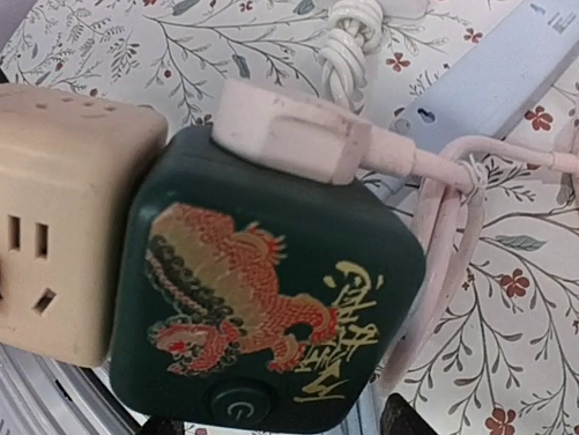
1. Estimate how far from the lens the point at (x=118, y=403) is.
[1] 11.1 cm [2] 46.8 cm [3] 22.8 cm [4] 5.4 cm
3
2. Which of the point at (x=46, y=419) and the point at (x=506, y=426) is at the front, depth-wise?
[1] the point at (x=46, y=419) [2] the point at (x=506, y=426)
2
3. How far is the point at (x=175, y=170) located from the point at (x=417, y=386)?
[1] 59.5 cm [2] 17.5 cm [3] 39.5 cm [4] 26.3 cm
2
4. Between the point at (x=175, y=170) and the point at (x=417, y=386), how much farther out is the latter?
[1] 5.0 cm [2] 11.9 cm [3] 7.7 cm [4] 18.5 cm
2
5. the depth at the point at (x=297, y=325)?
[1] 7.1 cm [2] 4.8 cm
1
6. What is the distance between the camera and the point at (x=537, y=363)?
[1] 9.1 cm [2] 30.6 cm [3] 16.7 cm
3
